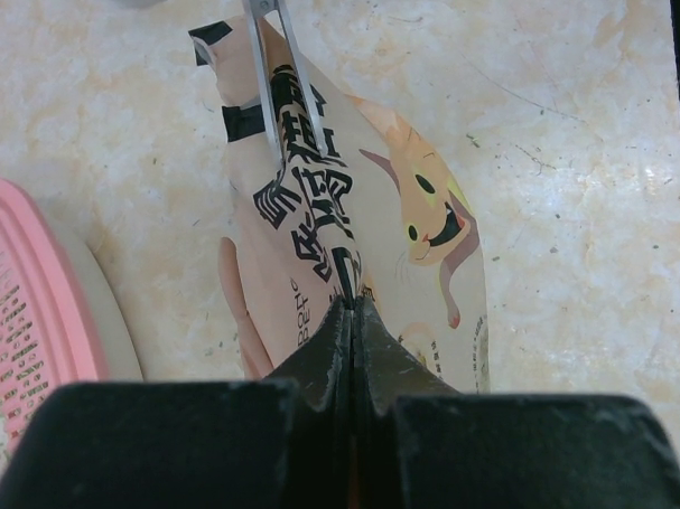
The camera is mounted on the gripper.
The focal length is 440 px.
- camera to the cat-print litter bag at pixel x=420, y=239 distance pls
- Approx. 187 mm
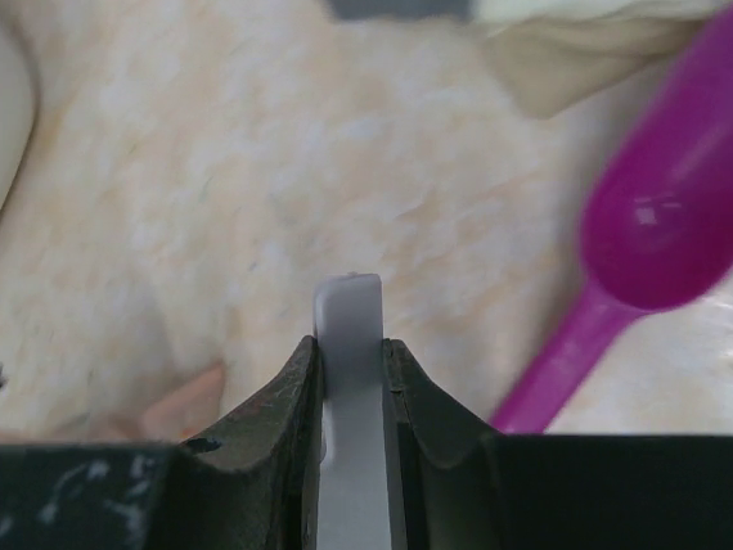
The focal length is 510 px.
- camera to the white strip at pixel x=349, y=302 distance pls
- Approx. 143 mm
